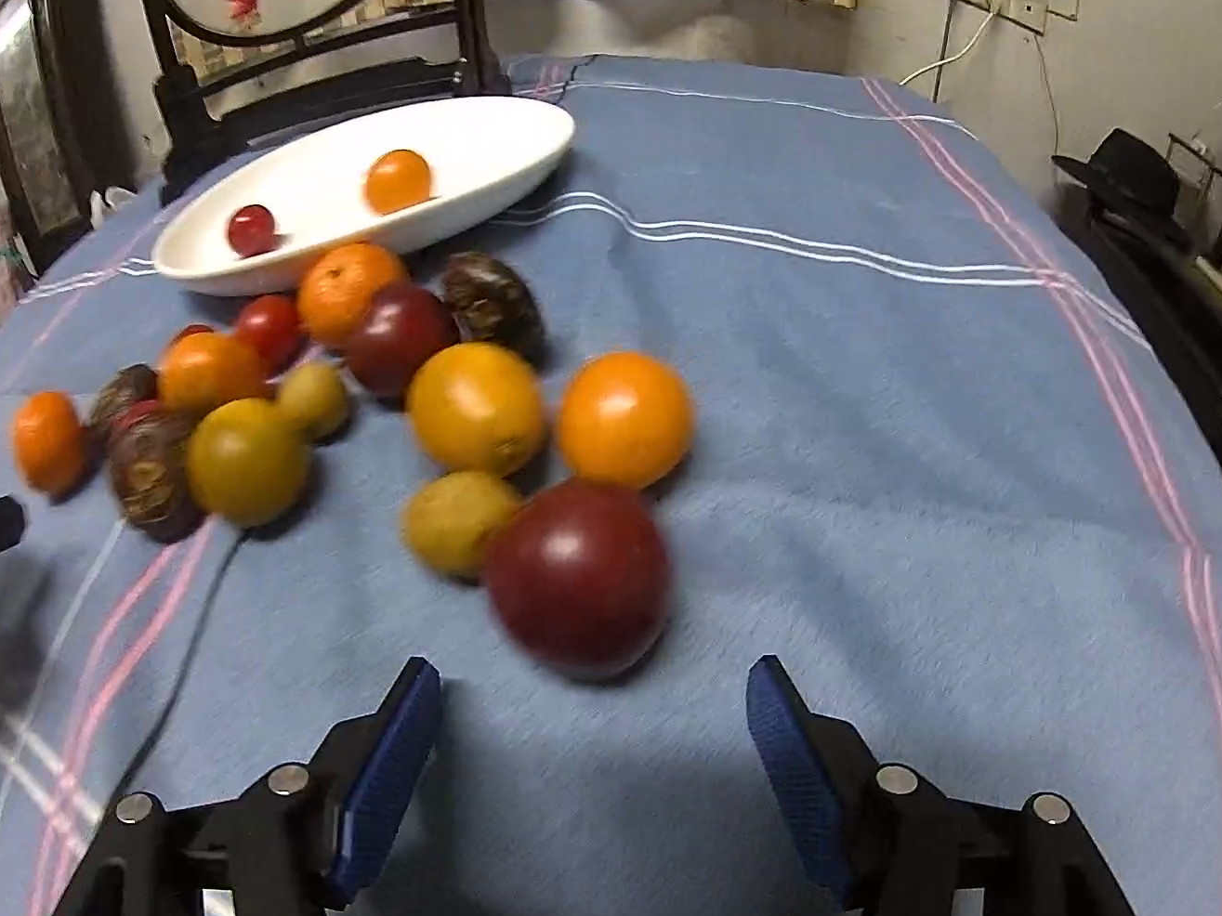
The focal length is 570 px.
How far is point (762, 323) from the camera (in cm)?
19.7
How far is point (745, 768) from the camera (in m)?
0.11
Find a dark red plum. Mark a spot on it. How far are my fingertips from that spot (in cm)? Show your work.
Where the fingertips would meet: at (600, 677), depth ≈ 12.9 cm
Dark red plum: at (580, 578), depth ≈ 10.2 cm
Forward = object depth - fingertip depth = 10.2 - 12.9 = -2.7 cm
Right of the fingertips ≈ -0.4 cm
Down from the fingertips ≈ -2.6 cm
Distance = √(forward² + right² + down²) = √((-2.7)² + (-0.4)² + (-2.6)²) = 3.8 cm
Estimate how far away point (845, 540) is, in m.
0.14
